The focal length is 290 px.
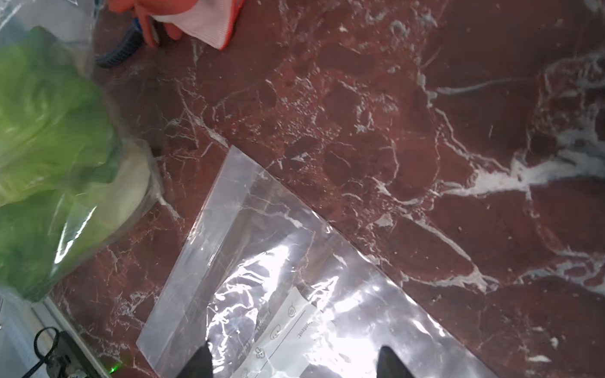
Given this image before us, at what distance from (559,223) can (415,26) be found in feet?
0.545

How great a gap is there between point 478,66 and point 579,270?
0.466ft

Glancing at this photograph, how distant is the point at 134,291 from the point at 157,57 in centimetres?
28.2

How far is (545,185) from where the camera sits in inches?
7.78

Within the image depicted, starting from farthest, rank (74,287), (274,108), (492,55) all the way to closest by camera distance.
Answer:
(74,287), (274,108), (492,55)

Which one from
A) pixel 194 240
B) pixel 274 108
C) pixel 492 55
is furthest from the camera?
pixel 194 240

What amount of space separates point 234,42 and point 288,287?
9.65 inches

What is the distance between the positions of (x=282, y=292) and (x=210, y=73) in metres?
0.236

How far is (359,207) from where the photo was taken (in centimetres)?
24.9

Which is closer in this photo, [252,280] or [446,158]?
[446,158]

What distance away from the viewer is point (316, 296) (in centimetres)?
26.2

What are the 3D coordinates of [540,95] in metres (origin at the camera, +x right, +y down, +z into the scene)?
(0.159, -0.058, 0.201)

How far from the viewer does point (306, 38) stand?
27.7 cm

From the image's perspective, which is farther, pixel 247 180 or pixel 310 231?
pixel 247 180

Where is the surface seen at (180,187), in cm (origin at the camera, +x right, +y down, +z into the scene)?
(-14.6, -0.2, 34.0)

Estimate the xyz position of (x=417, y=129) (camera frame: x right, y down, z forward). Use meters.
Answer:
(0.090, -0.043, 0.233)

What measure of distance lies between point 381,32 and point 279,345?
0.278 meters

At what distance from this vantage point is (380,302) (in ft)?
0.780

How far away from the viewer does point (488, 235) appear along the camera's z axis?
0.687 feet

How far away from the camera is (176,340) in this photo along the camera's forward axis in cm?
33.2

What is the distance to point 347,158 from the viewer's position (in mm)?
256

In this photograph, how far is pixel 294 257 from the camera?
10.72 inches

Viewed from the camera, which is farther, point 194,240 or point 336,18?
point 194,240
